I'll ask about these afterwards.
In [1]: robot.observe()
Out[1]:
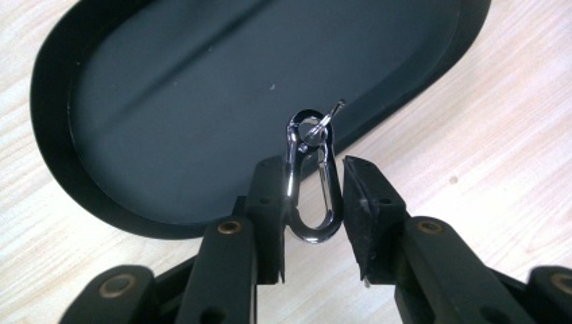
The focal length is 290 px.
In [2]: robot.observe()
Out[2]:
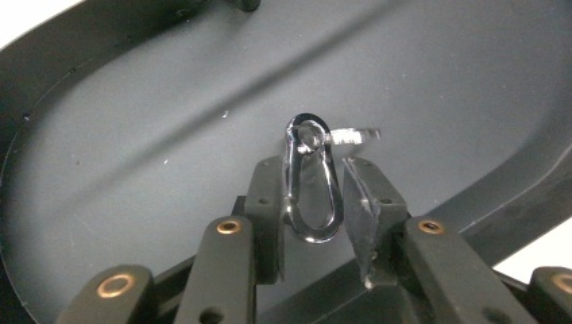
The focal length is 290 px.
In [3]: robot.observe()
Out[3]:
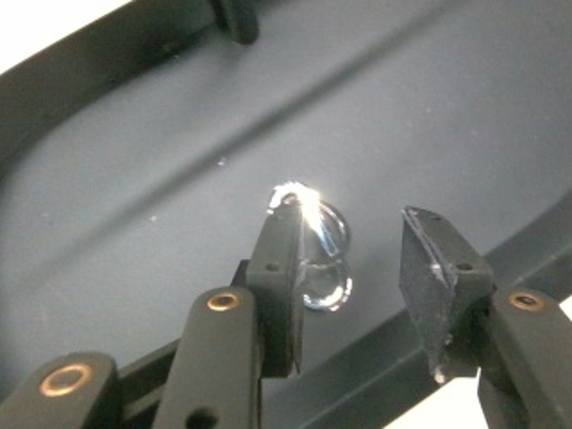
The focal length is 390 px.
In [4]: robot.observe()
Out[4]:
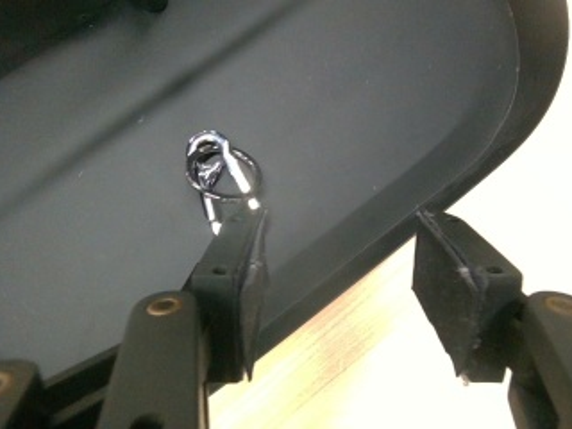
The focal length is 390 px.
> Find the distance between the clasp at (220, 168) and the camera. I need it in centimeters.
Looks like 16.6 cm.
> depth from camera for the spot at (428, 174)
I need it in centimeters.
Looks like 17.3 cm.
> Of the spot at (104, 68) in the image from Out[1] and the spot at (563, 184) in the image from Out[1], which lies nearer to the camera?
That would be the spot at (104, 68) in the image from Out[1].
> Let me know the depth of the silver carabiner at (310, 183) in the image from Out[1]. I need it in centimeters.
I'd say 20.4 cm.
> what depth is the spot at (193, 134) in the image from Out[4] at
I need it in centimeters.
Depth: 16.6 cm.
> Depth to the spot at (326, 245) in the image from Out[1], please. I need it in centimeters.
It's roughly 20.8 cm from the lens.
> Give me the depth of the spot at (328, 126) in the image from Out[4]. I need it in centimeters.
That's 17.2 cm.
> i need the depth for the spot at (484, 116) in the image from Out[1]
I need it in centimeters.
About 21.5 cm.
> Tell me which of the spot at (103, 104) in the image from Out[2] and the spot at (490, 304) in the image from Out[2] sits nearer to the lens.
The spot at (490, 304) in the image from Out[2], it seems.
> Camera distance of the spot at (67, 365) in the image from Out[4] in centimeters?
It's about 15.5 cm away.
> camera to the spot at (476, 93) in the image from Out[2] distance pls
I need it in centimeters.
The depth is 13.7 cm.
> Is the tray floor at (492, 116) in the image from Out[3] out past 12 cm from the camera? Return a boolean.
true
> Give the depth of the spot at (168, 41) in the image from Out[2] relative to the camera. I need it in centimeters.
Somewhere near 12.9 cm.
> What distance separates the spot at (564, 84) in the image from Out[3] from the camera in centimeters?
Roughly 15.1 cm.
